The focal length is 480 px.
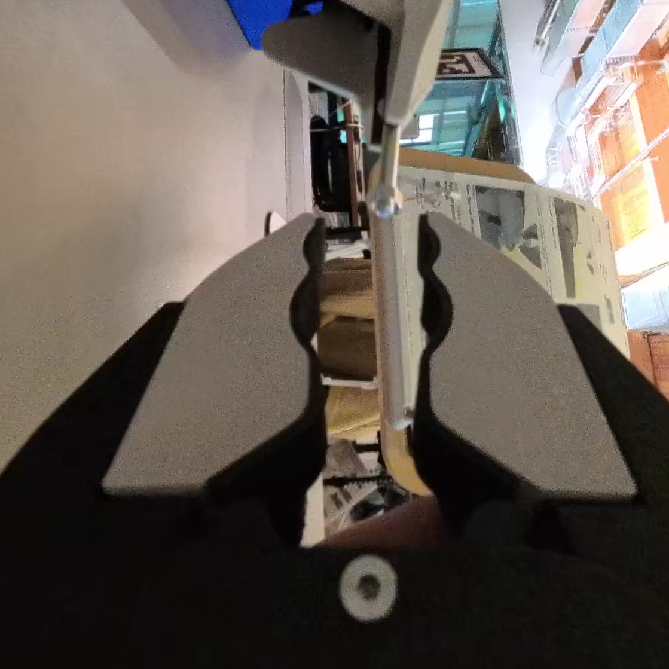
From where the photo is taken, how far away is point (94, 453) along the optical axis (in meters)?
0.073

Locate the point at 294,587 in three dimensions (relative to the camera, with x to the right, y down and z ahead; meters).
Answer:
(-0.004, 0.025, 0.055)

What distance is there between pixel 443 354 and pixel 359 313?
5.148 feet

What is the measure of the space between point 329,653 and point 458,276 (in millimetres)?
69

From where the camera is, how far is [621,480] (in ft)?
0.211

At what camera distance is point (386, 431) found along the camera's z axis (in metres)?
0.456

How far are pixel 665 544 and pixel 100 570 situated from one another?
65 millimetres

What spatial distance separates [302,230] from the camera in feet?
0.372

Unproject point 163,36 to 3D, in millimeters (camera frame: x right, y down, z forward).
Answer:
(-104, -183, 277)

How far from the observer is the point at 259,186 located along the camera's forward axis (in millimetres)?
474

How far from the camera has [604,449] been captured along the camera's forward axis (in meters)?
0.068

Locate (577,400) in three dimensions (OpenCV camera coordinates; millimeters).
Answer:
(38, 10, 74)

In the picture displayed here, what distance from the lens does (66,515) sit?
67 millimetres

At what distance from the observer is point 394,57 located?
142 millimetres

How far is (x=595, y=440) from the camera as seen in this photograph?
6.9 cm
